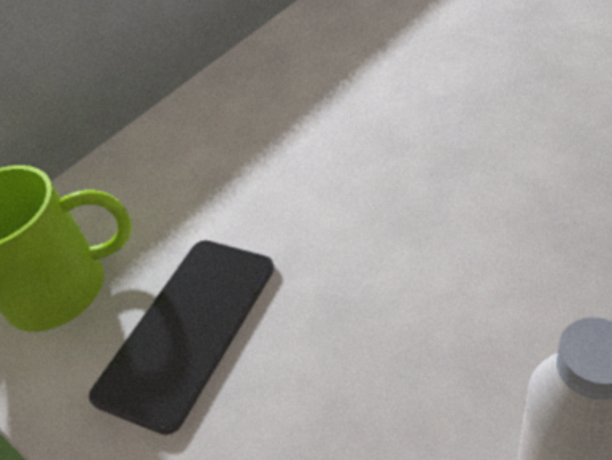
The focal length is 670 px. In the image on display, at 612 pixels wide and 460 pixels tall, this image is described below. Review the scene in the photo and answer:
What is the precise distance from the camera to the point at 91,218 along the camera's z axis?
563 millimetres

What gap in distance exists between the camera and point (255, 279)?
0.481m

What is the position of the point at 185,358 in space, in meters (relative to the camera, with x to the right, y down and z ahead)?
(-0.078, 0.084, 0.447)

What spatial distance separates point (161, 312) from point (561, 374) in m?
0.290

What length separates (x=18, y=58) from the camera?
606 mm

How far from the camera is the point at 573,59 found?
1.960 feet

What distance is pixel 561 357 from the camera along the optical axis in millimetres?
262

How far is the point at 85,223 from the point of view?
561 millimetres

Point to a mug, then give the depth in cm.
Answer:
(35, 258), 44.9 cm

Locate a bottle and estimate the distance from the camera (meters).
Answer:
(579, 424), 0.272 meters

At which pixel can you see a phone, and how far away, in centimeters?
(182, 336), 45.9 centimeters

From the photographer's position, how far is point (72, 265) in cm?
47.6

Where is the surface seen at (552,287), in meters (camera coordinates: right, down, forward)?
(0.165, 0.038, 0.443)

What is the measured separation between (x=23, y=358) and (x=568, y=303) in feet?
1.218

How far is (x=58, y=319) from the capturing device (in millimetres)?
489
